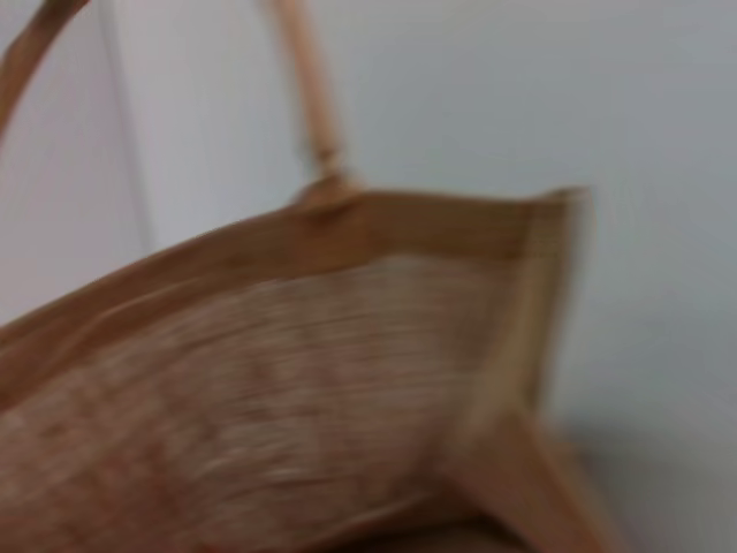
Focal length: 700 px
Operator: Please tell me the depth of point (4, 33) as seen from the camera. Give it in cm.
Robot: 80.0 cm
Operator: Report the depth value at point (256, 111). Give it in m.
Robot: 0.661 m
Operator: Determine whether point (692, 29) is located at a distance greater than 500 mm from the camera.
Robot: no
